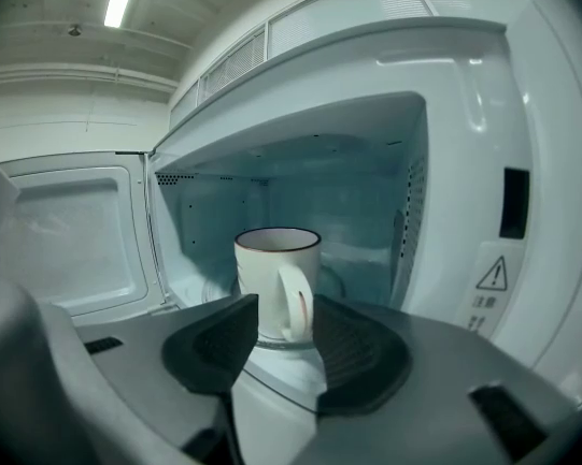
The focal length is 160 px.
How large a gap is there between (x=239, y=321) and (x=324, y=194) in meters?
0.28

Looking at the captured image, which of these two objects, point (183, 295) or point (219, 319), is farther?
point (183, 295)

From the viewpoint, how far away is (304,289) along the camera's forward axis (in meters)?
0.10

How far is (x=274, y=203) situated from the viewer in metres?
0.39

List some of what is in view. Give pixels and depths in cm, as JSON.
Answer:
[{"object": "white cup", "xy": [275, 275], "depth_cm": 12.0}]

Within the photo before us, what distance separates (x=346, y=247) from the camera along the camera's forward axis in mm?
320

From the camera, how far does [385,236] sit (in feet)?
0.90

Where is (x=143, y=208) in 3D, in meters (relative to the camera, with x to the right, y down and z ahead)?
(-0.205, -0.028, 0.175)

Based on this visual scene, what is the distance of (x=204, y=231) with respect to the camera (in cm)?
27.2

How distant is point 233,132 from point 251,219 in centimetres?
29.8

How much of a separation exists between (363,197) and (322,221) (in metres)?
0.10

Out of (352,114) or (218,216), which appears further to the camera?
(218,216)

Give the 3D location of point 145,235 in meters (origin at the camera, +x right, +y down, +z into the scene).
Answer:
(-0.206, 0.009, 0.183)

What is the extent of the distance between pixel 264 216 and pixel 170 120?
2.89 metres

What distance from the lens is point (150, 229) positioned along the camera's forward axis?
7.36 inches

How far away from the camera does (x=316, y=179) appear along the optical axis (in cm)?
31.9

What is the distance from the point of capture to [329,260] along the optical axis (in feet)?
1.06

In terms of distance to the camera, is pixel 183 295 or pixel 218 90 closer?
pixel 218 90
